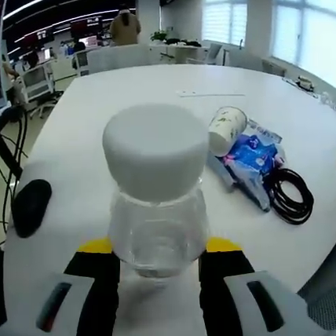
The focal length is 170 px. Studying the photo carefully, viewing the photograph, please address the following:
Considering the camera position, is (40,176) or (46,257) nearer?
(46,257)

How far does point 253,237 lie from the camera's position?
7.35 inches

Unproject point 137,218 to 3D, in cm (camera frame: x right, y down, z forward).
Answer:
(-1.3, 2.2, 6.8)

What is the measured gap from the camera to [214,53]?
7.053ft

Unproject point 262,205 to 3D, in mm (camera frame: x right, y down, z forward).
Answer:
(140, 55, 212)

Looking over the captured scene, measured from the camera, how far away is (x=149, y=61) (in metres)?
0.970

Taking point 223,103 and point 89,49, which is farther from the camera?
point 89,49

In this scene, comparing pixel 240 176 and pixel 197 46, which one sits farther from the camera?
pixel 197 46

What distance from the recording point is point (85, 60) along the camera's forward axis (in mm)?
1896

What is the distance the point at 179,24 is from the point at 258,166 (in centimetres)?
599.0

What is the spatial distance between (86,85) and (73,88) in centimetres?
7.2

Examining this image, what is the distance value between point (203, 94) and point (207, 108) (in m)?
0.115

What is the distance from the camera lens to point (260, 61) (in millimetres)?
1305

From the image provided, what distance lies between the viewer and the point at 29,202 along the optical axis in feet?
0.589

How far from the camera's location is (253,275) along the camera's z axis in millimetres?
57

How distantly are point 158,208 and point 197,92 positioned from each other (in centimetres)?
55.3

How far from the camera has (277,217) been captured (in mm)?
205
